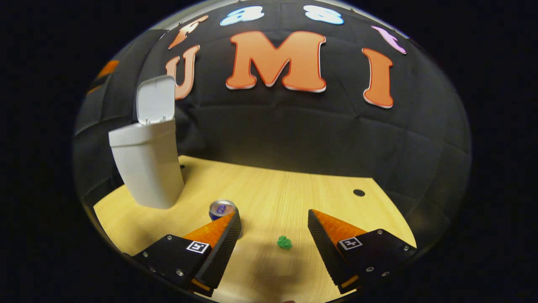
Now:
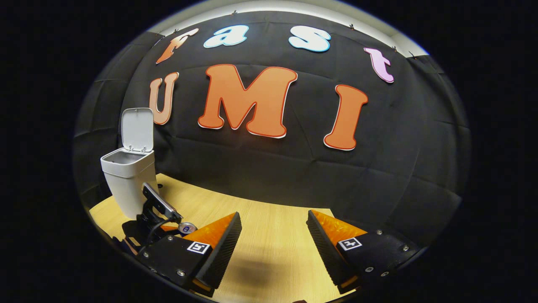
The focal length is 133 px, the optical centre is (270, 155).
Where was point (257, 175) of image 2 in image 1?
[297, 138]
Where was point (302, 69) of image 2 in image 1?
[327, 34]
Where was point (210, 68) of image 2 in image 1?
[235, 36]
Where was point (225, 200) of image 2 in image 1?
[258, 173]
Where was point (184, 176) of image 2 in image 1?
[210, 152]
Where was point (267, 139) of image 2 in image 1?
[305, 95]
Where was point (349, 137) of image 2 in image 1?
[386, 94]
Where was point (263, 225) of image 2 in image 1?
[310, 197]
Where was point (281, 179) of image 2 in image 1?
[325, 141]
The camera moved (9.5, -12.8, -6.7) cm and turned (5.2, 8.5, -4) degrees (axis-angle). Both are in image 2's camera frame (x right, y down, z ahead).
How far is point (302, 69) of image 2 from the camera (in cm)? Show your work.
Match in image 1: (327, 34)
Lens distortion: too large to triangulate
Depth ≈ 41.8 cm
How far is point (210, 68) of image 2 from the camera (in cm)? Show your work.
Match in image 1: (235, 36)
Lens distortion: too large to triangulate
Depth ≈ 41.9 cm
